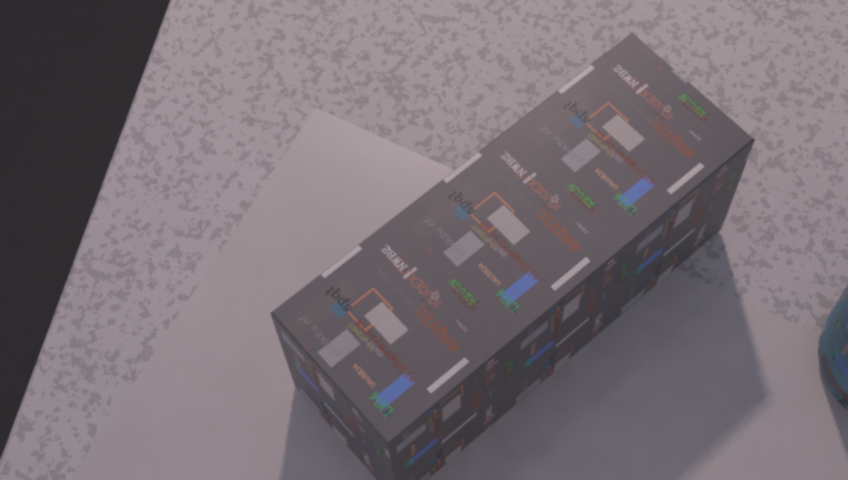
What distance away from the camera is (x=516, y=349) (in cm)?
51.2

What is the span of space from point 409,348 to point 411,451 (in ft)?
0.137

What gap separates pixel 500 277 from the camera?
511 millimetres

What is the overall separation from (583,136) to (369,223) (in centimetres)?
12.2

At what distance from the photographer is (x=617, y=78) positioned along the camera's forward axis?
0.549 m

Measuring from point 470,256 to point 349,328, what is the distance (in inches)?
2.14

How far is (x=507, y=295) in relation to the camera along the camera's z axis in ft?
1.667

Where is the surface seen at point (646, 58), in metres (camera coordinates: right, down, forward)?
(0.092, -0.075, 0.553)

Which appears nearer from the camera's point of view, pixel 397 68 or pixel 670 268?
pixel 670 268

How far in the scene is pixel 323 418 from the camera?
1.880 ft

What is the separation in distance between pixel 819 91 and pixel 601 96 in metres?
0.150

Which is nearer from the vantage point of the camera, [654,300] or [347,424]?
[347,424]

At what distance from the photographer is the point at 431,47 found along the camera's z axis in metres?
0.658

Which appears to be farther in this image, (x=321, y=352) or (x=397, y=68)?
(x=397, y=68)

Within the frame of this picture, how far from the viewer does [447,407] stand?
1.648 feet

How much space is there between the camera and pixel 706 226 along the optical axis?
58.3 centimetres

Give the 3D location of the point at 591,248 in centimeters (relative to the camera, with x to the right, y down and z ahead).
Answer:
(6.4, 0.3, 51.6)
